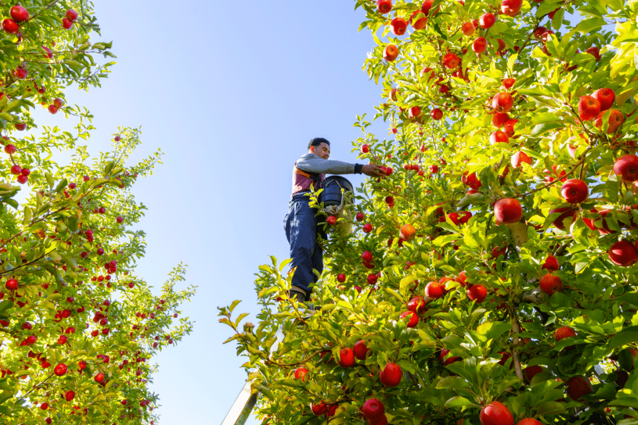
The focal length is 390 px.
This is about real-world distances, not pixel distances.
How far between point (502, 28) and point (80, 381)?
4.42 meters

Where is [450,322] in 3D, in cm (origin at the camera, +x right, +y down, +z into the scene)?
(59, 50, 179)

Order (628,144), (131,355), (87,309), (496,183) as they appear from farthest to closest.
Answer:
(131,355), (87,309), (496,183), (628,144)

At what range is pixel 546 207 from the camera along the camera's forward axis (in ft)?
5.63

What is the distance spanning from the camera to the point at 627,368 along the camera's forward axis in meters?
1.68

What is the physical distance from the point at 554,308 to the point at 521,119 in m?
0.98

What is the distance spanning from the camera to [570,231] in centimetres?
167

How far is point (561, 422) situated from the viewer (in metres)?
1.85

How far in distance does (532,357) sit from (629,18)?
5.15 feet

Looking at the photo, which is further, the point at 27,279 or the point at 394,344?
the point at 27,279

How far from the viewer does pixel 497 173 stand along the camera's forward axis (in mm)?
2263

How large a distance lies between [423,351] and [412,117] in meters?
1.98

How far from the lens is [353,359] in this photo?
79.8 inches

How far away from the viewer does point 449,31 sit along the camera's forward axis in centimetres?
290

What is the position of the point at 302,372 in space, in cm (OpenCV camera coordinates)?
(-9, 90, 220)

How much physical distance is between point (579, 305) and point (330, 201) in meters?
3.19

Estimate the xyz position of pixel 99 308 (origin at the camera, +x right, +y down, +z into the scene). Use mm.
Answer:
(-3120, 1363, 5514)

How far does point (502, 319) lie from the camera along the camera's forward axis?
225 cm

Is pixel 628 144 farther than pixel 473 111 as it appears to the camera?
No

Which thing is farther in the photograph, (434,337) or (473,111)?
(473,111)

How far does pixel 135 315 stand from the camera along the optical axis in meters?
8.78

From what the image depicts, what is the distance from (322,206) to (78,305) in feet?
9.33

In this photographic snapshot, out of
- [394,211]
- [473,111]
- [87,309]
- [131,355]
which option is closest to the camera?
[473,111]
